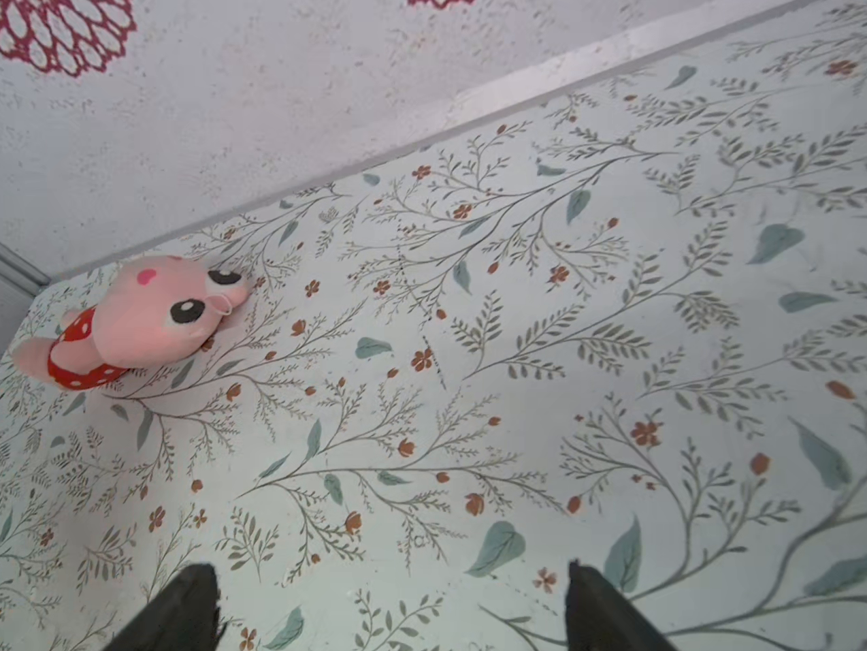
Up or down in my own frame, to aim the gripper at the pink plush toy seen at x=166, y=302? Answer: Down.
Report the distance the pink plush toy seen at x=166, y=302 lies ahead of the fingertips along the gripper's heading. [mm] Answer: Roughly 291 mm.
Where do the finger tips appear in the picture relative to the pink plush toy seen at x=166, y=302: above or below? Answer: Below.
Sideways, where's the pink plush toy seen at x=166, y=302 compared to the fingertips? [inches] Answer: 7.3 in left.
